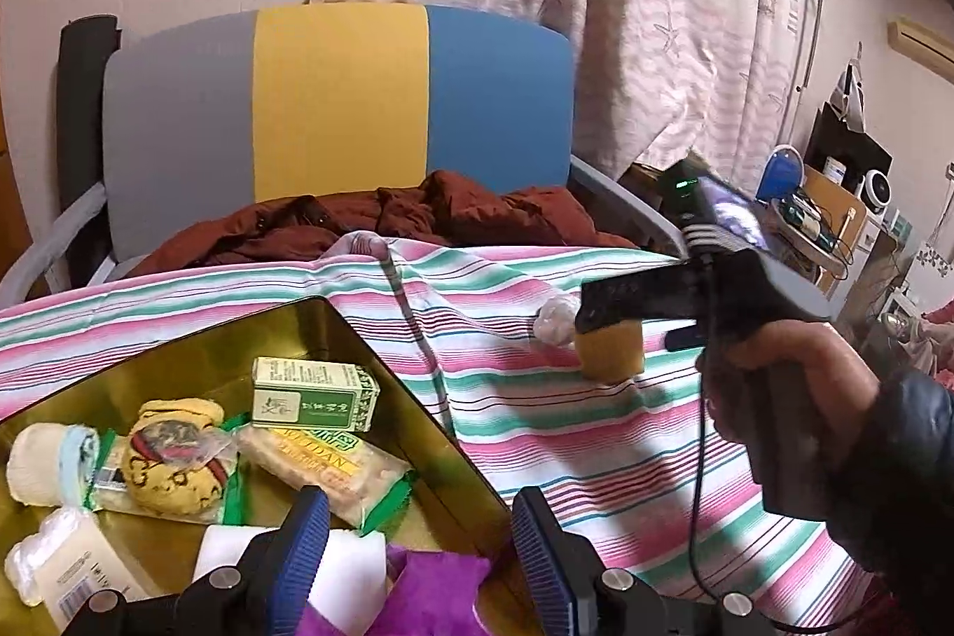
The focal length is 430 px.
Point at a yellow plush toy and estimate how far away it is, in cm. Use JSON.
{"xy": [167, 426], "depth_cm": 18.6}
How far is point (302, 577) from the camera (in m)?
0.092
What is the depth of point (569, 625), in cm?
6.8
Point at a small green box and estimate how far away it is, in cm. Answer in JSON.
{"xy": [295, 393], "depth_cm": 23.1}
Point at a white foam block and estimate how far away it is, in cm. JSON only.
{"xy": [349, 587], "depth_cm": 17.8}
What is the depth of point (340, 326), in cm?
28.0
